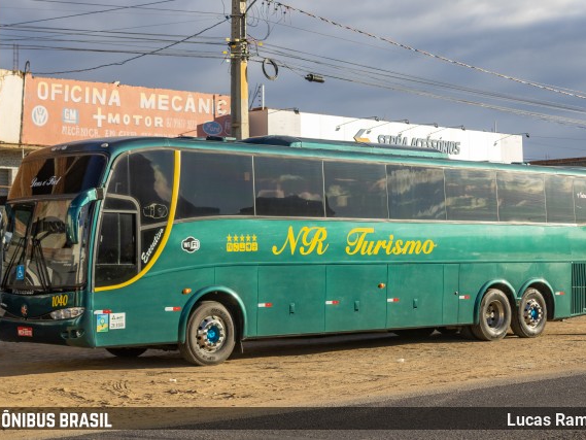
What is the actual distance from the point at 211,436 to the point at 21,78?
26.5m

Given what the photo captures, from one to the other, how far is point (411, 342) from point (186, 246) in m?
6.89

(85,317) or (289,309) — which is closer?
(85,317)

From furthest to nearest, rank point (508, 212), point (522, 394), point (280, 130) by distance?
point (280, 130)
point (508, 212)
point (522, 394)

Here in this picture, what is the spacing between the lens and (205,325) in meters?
16.2

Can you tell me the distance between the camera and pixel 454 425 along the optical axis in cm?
1041

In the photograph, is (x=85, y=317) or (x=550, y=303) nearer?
(x=85, y=317)

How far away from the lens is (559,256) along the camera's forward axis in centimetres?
2237

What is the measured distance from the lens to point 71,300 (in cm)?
1465

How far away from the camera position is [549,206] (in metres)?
22.2

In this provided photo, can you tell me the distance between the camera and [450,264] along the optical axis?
20210 millimetres

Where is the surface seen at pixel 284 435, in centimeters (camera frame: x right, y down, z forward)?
(-8, 201, 995)

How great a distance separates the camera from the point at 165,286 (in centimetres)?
1563

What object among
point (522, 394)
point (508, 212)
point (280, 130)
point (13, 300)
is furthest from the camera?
point (280, 130)

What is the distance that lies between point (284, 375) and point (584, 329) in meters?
11.2

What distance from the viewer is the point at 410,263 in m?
19.5

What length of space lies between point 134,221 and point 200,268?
4.64 feet

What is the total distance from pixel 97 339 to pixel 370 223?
5.89 meters

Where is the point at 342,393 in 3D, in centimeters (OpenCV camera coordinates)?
(63, 220, 1350)

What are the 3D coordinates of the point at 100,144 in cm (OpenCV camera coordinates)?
(-278, -108, 1531)

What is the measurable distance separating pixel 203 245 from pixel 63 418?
5166mm

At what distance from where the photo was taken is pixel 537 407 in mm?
11574
